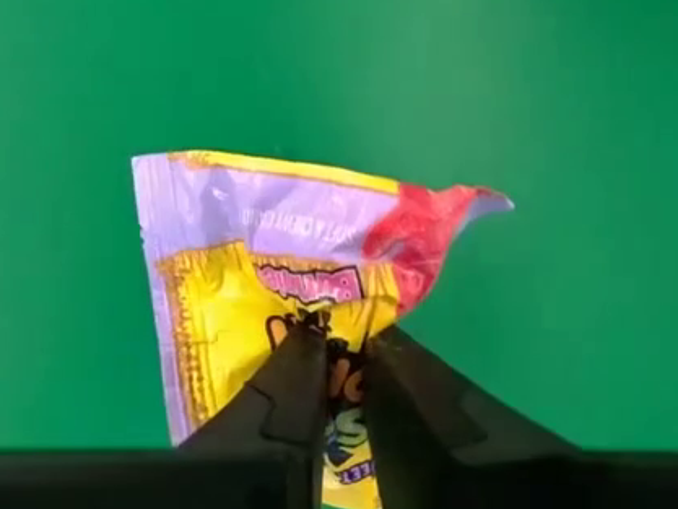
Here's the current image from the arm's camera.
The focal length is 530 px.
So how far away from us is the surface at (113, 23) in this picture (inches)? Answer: 5.0 in.
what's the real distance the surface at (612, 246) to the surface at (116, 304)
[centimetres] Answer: 13.2 cm.
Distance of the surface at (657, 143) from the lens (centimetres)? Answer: 14.1 cm.
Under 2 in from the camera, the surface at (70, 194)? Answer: No.
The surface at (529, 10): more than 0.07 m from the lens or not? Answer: Yes.
